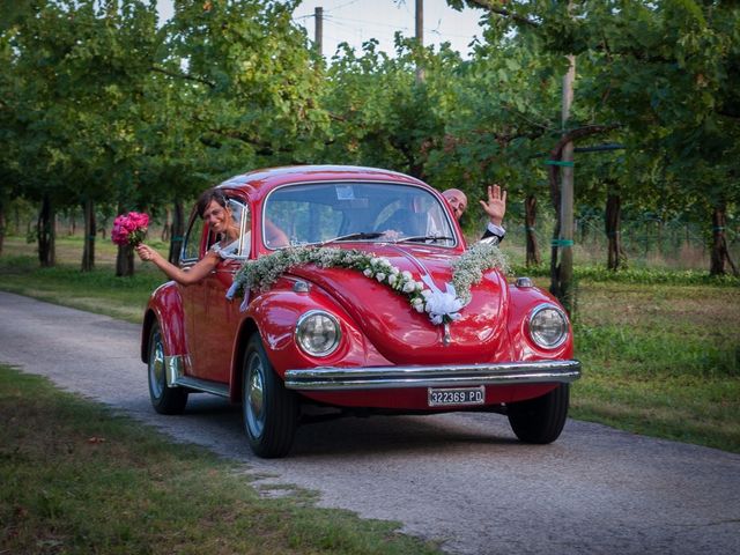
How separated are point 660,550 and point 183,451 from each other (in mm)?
3727

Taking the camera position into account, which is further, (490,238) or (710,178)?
(710,178)

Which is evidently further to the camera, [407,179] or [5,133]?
[5,133]

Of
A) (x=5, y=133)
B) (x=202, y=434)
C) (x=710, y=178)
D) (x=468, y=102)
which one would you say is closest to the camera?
(x=202, y=434)

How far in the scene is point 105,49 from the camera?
2178 cm

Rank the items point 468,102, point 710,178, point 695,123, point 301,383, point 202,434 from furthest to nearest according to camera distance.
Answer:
point 468,102 → point 710,178 → point 695,123 → point 202,434 → point 301,383

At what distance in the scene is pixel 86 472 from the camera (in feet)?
24.9

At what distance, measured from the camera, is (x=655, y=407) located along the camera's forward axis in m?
11.2

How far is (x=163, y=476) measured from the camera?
299 inches

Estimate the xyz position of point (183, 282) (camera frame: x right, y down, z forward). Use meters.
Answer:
(-1.37, 0.04, 9.89)

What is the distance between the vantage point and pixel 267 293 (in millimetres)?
8508

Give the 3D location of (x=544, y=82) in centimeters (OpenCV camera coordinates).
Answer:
(251, -281, 1948)

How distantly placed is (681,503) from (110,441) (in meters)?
3.90

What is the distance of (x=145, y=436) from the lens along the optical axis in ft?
30.2

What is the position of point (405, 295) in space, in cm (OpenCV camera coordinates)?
(21, 11, 821)

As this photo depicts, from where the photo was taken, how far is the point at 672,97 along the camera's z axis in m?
11.5

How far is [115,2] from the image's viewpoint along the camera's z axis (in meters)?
22.6

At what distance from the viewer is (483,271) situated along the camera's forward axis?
340 inches

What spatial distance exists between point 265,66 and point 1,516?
48.4ft

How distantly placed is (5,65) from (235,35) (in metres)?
11.2

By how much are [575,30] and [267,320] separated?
5.10 m

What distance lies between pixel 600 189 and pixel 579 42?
92.9ft

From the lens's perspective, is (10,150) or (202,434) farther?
(10,150)
